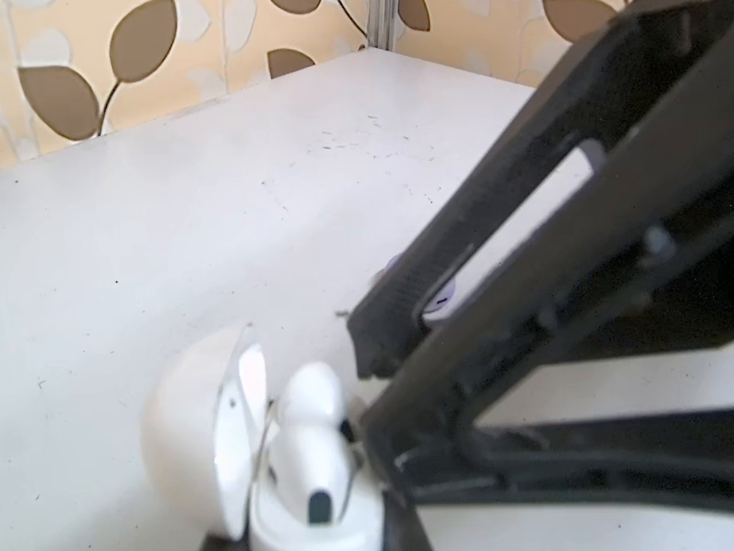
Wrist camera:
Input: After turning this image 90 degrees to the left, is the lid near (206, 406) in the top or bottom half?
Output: Bottom.
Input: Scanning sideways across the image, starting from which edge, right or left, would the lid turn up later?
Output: Right.
